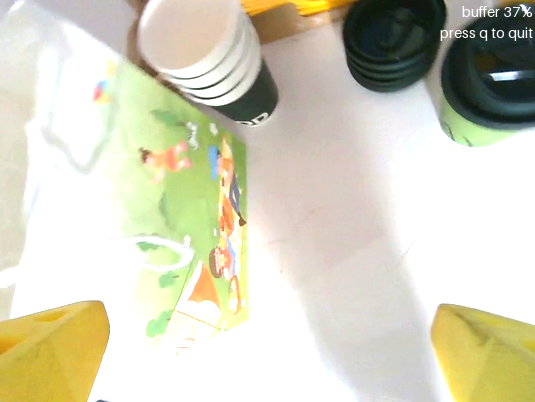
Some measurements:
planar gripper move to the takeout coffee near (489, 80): right: 14.4 cm, then up: 4.7 cm
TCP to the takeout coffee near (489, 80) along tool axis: 15.9 cm
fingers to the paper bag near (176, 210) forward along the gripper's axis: 15.3 cm
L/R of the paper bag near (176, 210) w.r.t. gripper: left
